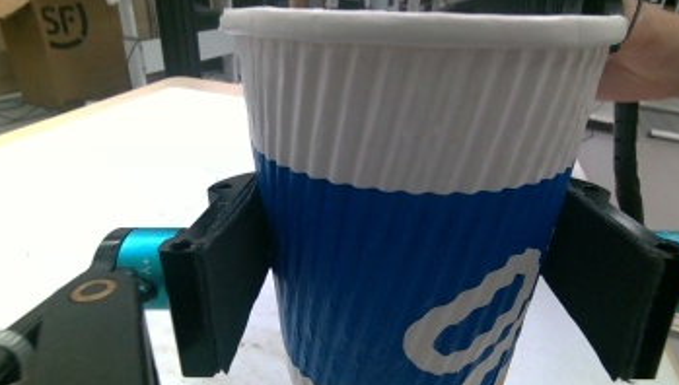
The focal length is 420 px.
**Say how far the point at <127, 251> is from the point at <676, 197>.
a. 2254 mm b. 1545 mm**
a

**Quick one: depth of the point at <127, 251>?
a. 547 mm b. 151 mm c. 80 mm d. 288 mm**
c

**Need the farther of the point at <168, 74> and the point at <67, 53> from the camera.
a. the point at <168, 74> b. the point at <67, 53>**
b

